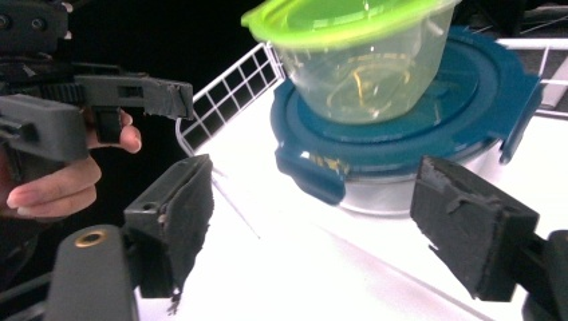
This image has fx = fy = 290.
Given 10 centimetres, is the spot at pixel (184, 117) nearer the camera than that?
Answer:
no
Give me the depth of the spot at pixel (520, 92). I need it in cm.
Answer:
approx. 14.0 centimetres
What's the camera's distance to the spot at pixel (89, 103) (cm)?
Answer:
approx. 19.9 centimetres
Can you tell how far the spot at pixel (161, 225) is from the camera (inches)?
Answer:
approx. 2.8 inches
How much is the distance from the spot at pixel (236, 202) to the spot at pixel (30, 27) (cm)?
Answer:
approx. 39.3 centimetres
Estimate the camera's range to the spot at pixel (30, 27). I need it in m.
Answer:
approx. 0.190 metres
